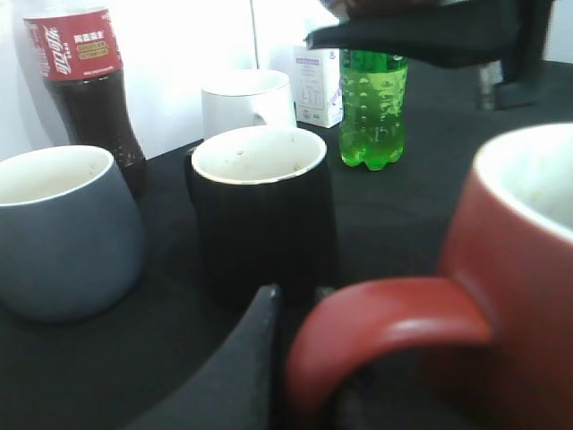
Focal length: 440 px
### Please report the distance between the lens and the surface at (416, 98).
55.9 centimetres or so.

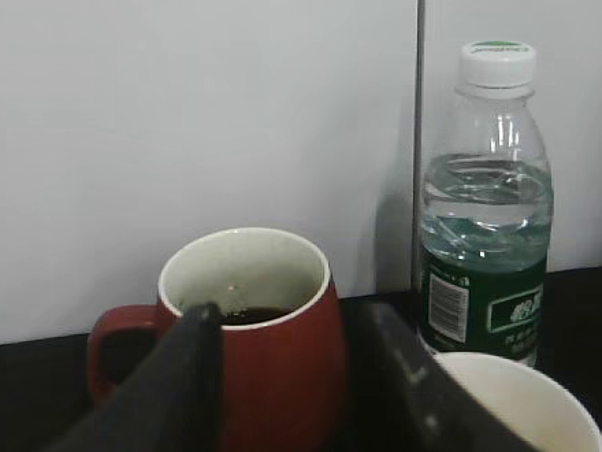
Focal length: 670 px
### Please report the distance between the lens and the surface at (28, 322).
39.5 centimetres or so.

